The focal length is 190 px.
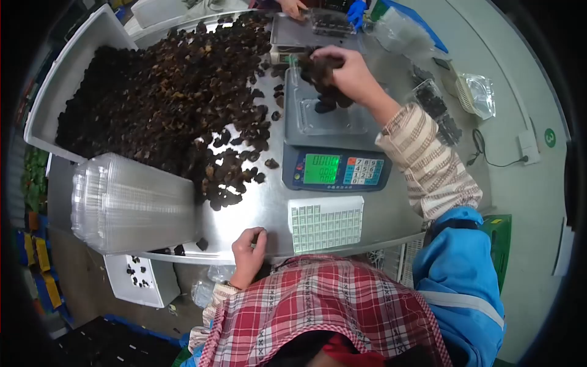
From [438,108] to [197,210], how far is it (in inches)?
41.16

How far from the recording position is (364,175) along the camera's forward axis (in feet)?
1.675

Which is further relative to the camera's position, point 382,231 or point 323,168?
point 382,231

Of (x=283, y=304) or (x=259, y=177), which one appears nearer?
(x=283, y=304)

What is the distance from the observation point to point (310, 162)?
19.04 inches

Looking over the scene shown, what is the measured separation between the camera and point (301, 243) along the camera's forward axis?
1.712ft

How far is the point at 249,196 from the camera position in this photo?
4.536ft

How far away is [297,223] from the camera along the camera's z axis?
0.506 meters

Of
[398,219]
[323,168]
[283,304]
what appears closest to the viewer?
[283,304]

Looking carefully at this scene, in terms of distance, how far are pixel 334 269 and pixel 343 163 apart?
0.307m

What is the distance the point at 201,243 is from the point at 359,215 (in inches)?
18.55

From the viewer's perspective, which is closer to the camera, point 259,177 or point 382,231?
point 259,177

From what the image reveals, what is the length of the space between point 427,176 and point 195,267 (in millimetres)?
1436

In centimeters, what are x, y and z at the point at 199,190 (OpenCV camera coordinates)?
(-27.1, 1.9, 49.8)

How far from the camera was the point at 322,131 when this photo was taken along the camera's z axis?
443 millimetres

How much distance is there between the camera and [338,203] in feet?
1.667

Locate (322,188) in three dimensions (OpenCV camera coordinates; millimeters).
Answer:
(84, 14, 529)

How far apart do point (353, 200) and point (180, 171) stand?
19.34 inches

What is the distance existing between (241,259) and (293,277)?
15.4 centimetres

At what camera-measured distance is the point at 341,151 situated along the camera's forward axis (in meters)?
0.470

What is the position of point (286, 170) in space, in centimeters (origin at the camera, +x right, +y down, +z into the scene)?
(-1.6, -3.6, 49.5)

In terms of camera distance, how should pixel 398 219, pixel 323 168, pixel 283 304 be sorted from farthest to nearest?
pixel 398 219 → pixel 323 168 → pixel 283 304

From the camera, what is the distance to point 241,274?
361 millimetres
